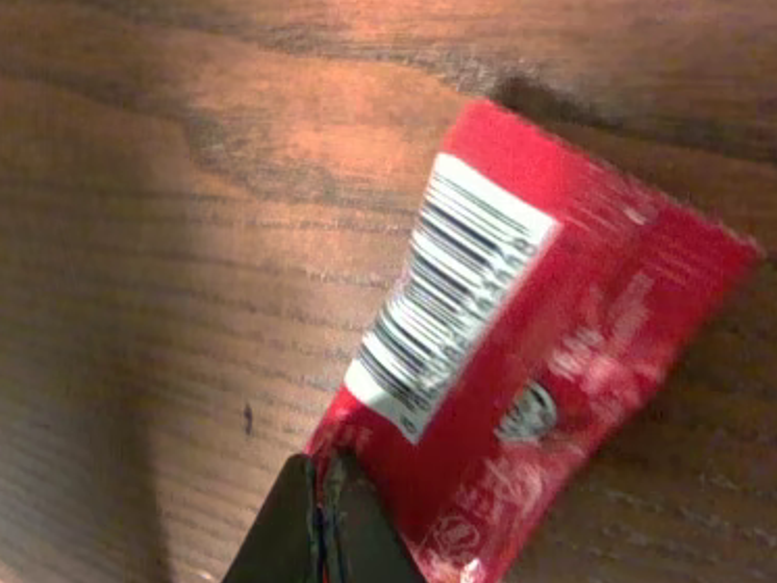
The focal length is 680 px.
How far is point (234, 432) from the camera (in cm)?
11.1
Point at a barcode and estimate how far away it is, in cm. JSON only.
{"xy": [482, 232], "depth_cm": 8.1}
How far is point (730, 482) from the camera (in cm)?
7.6
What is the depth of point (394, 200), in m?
0.093
